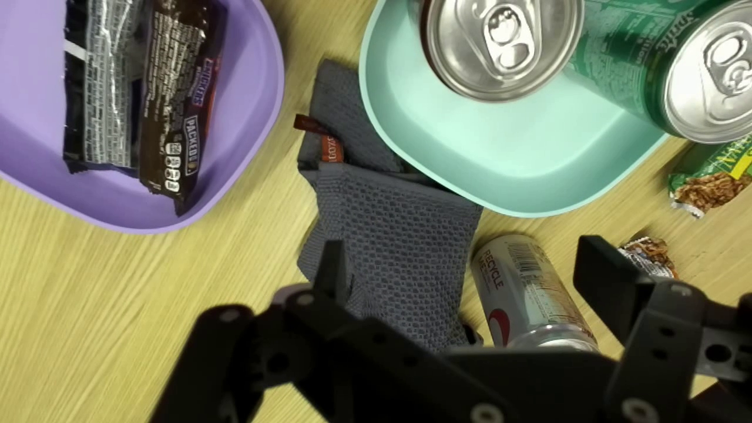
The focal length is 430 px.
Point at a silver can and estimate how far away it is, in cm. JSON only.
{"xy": [523, 288], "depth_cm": 27.0}
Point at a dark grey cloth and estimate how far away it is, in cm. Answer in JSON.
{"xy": [405, 247], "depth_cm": 27.9}
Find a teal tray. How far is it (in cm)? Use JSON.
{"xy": [529, 171], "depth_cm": 29.7}
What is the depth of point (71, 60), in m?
0.231
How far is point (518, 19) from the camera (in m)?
0.149
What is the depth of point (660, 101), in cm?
16.5
